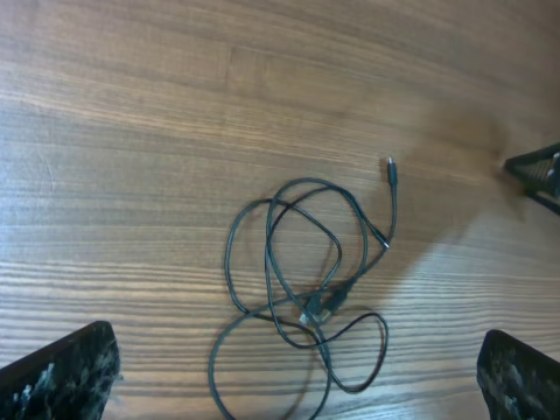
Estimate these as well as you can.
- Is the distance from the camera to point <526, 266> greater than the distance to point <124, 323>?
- Yes
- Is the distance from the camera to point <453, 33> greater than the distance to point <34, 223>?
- Yes
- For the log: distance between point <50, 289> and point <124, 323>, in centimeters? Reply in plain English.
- Close to 6.3 centimeters.
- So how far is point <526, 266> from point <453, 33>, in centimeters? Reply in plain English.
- Just about 33.9 centimeters.
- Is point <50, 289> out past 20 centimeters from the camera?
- Yes
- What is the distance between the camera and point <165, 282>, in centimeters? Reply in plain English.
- Approximately 34.2 centimeters.
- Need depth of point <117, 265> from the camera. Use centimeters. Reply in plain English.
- The depth is 33.0 centimeters.
